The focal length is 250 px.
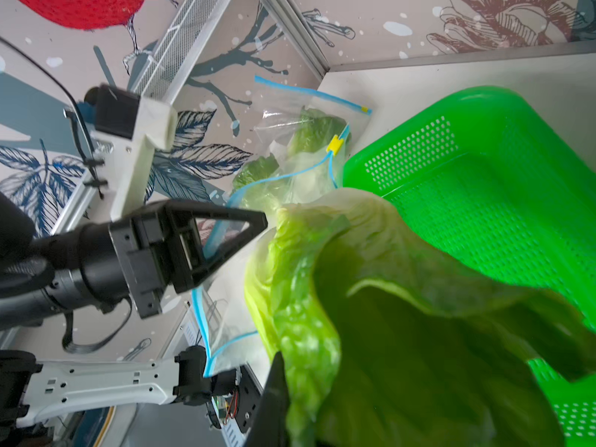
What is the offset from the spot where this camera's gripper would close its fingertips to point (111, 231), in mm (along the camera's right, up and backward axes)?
(-115, 45, -57)

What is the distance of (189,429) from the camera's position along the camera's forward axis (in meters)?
0.595

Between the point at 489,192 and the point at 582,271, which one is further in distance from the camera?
the point at 489,192

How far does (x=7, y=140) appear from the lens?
44.7 centimetres

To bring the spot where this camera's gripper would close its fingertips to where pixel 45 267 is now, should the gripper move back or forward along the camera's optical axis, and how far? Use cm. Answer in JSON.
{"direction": "forward", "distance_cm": 6.4}

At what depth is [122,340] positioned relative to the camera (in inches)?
27.96

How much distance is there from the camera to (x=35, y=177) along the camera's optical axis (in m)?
0.486

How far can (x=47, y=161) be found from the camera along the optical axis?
0.489m

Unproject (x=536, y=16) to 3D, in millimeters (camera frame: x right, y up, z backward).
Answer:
(374, 303, -401)

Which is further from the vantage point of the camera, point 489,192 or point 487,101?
point 489,192

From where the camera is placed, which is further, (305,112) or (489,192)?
(305,112)

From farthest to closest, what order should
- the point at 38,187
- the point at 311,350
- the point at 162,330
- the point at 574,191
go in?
the point at 162,330
the point at 38,187
the point at 574,191
the point at 311,350

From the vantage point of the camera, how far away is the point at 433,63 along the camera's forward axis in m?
0.532

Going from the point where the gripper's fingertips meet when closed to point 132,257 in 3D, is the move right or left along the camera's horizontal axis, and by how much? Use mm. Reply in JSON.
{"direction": "left", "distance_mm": 104}

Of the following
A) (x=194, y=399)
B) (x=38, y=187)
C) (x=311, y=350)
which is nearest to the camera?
(x=311, y=350)

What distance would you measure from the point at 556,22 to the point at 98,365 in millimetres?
876

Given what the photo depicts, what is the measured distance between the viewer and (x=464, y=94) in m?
0.346

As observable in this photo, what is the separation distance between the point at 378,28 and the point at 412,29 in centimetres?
7.9

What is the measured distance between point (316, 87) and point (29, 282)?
0.823 m

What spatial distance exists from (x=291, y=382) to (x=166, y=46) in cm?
64.1

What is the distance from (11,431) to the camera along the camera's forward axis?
31.0cm

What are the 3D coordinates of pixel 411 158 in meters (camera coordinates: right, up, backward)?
(0.189, 0.101, -0.424)

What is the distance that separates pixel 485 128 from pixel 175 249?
420mm

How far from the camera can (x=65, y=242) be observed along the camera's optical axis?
0.576ft

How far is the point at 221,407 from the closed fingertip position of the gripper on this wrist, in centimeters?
57.5

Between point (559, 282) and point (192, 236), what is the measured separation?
407 mm

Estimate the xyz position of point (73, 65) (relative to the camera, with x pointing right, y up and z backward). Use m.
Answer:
(-0.433, 0.283, -0.465)
